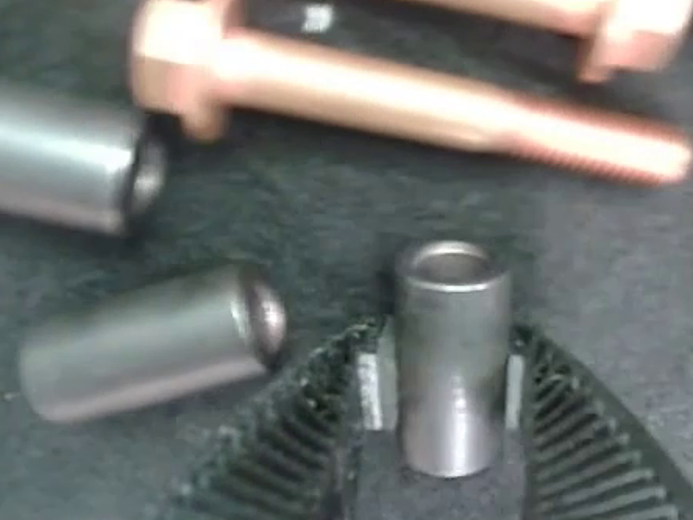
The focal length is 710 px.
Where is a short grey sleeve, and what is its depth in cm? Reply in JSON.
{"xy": [450, 294], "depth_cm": 11.1}
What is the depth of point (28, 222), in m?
0.13
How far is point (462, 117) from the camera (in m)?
0.12
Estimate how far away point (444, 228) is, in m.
0.13
